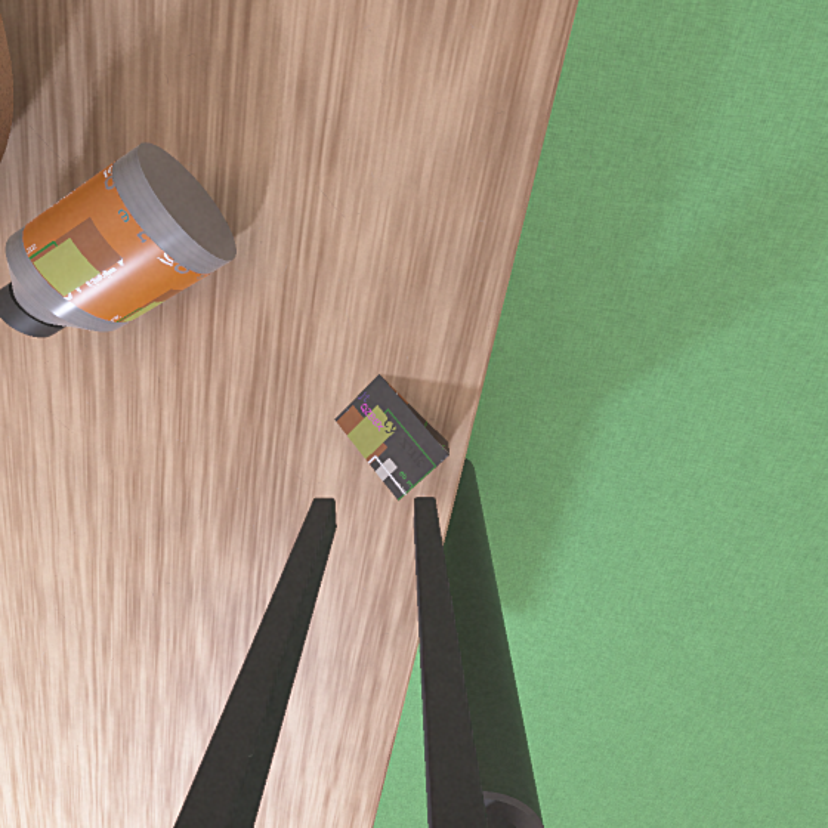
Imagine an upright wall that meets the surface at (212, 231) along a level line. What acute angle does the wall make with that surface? 0°.
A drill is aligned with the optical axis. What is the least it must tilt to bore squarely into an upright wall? 76°.
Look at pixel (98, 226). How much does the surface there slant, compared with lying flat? 4°.
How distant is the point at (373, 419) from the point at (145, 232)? 5.7in.
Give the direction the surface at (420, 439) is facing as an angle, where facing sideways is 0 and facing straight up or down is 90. 69°.
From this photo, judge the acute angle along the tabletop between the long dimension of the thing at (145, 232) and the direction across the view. 26°.
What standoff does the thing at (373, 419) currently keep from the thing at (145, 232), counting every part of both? 4.0in.
